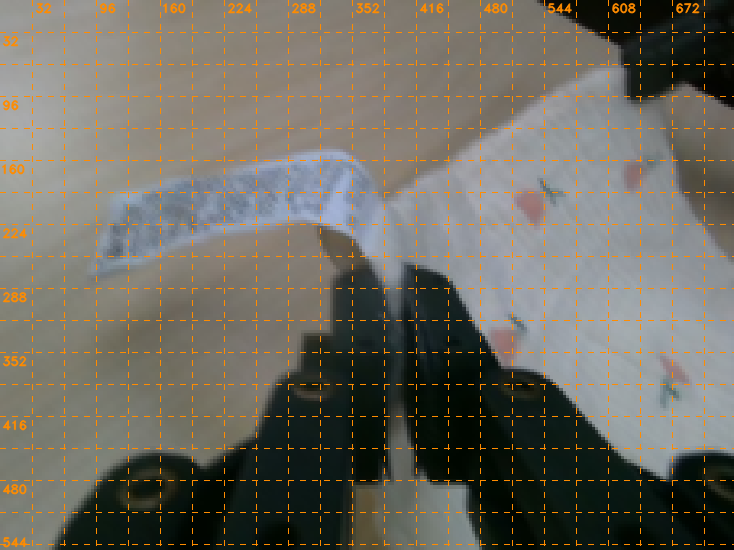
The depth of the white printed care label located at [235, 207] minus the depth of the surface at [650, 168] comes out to -140 millimetres.
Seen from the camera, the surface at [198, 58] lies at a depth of 278 millimetres.
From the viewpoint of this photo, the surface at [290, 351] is 178 millimetres away.
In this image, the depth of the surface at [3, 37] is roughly 240 millimetres.
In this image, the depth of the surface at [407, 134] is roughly 289 millimetres.
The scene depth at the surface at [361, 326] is 85 millimetres.
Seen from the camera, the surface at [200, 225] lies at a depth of 132 millimetres.
